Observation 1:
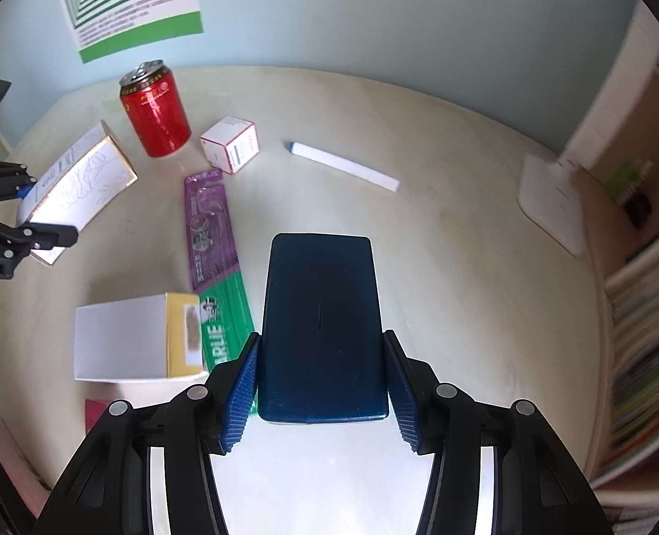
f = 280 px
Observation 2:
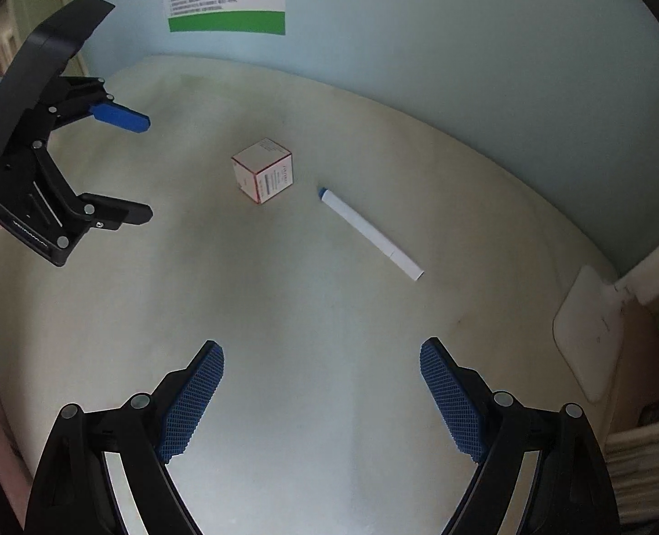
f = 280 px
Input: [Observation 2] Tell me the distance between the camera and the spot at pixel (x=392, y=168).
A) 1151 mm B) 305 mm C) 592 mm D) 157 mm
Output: B)
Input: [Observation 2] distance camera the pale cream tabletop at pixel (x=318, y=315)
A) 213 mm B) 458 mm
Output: A)
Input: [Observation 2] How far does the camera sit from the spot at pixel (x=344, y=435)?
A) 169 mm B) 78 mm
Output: A)
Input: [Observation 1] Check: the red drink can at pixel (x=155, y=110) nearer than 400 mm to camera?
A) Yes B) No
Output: A)
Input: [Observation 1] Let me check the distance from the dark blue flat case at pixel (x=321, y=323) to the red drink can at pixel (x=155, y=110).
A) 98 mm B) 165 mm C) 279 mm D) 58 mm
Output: C)
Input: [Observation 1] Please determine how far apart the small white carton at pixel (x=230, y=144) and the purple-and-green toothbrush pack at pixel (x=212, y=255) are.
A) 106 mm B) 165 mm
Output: A)
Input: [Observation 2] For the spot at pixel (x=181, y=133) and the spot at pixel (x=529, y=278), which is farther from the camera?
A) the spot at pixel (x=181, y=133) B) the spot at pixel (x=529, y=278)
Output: A)
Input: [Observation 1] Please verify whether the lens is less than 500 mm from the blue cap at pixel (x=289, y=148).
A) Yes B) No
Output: A)
